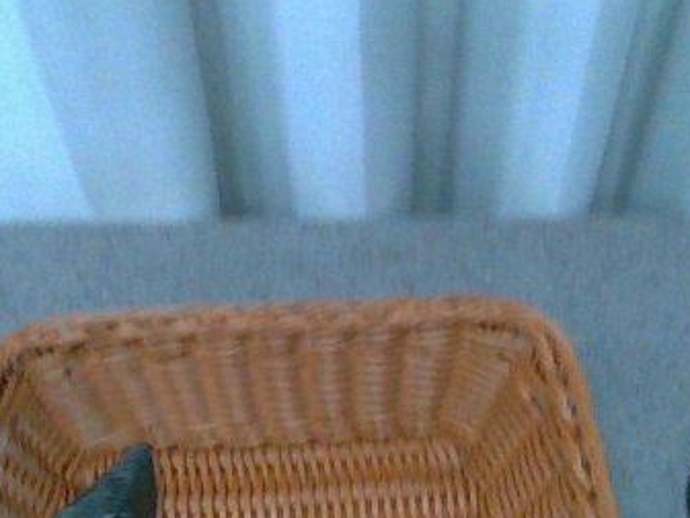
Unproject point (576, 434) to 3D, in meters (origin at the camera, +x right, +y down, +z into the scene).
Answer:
(0.085, 0.064, 0.297)

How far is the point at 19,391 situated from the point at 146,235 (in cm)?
16.3

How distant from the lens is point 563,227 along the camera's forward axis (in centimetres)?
47.8

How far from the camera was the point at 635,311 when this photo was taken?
0.430m

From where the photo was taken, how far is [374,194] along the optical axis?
0.481 metres

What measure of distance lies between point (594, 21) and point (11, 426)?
321 mm

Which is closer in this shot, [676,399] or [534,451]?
[534,451]

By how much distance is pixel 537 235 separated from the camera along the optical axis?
47.5 cm

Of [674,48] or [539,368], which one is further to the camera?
[674,48]

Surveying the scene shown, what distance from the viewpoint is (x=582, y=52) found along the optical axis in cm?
41.0

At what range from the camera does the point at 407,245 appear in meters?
0.470

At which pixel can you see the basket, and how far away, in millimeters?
(302, 377), 347 millimeters

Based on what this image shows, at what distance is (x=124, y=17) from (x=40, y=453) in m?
0.206

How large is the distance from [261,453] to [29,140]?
0.224 m

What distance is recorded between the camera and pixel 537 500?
30.3 cm

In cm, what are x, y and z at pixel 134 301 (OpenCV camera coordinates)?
(-11.4, 2.3, 44.3)

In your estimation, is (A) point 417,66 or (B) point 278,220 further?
(B) point 278,220

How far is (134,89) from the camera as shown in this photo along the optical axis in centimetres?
42.4
